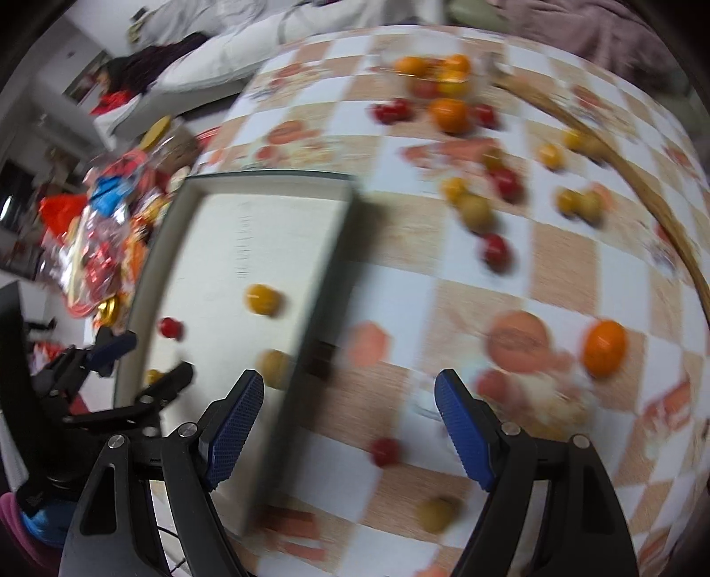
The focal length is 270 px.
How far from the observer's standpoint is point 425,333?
17.4 cm

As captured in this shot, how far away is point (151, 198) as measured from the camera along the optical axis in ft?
1.667

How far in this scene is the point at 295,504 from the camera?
0.170 m

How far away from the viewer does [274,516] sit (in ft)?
0.560

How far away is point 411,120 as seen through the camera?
0.704ft

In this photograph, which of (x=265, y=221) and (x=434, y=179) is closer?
(x=434, y=179)

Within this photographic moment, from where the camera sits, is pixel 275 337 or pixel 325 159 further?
pixel 325 159

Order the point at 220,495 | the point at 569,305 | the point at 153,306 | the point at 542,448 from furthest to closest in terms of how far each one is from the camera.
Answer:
1. the point at 153,306
2. the point at 220,495
3. the point at 569,305
4. the point at 542,448

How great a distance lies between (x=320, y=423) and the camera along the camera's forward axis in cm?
18.0

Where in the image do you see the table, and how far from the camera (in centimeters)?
(400, 240), 19.3 centimeters

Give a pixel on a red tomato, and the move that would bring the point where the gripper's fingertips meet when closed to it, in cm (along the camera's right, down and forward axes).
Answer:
[385, 452], offset (2.2, 5.5, 2.1)

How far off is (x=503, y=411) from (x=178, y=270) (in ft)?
1.045

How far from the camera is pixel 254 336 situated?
20.5 cm

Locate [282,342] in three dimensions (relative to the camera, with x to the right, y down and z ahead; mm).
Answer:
(-49, 29, 197)

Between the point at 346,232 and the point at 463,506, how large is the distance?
211 millimetres

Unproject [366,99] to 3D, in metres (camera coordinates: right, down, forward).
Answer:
(0.020, -0.223, 0.238)

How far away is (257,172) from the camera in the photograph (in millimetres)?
208

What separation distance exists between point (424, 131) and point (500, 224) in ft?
0.374

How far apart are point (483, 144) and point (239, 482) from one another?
361mm
